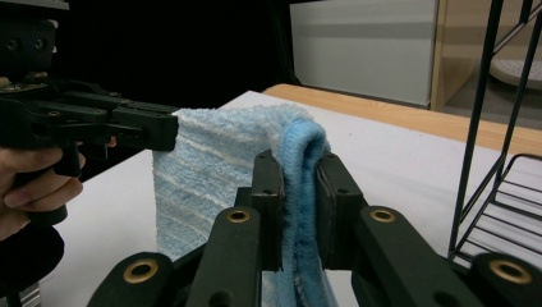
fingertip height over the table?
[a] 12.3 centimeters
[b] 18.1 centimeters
[b]

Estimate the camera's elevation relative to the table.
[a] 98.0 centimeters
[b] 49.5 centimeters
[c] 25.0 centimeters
[c]

